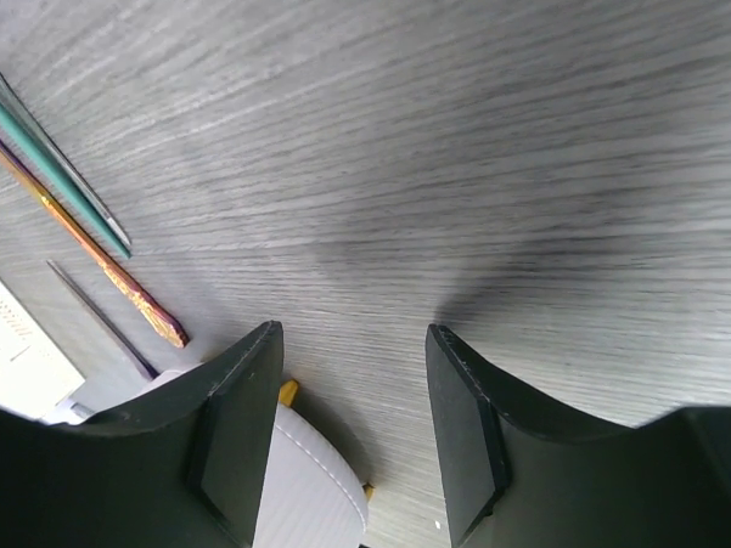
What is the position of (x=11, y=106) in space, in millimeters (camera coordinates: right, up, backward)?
(-157, 74, -207)

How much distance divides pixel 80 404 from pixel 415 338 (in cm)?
73.8

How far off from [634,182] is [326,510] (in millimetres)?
190

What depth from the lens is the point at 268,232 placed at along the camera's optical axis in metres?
0.17

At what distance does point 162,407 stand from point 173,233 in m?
0.14

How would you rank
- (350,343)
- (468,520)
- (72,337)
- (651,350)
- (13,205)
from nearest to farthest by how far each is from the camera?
(468,520) < (651,350) < (350,343) < (13,205) < (72,337)

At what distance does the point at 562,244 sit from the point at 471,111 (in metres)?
0.04

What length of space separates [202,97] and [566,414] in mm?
128

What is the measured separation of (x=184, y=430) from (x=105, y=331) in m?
0.34

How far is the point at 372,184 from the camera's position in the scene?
5.05 inches

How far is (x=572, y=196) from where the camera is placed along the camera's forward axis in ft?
0.33

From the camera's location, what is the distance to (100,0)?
0.14 m

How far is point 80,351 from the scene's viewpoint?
1.546 feet

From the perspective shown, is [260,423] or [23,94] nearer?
[260,423]

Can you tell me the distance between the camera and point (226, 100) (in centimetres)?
13.6

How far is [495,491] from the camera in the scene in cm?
7.2

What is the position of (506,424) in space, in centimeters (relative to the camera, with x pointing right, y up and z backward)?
(2.1, -2.2, -7.1)

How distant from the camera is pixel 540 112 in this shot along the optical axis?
0.307 feet

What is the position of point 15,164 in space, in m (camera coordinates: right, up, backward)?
(-0.183, 0.057, -0.244)

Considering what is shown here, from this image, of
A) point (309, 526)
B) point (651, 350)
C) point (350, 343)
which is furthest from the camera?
point (309, 526)

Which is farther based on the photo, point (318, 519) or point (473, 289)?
point (318, 519)

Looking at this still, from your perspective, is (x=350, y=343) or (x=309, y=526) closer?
(x=350, y=343)

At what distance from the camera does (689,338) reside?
0.355 feet
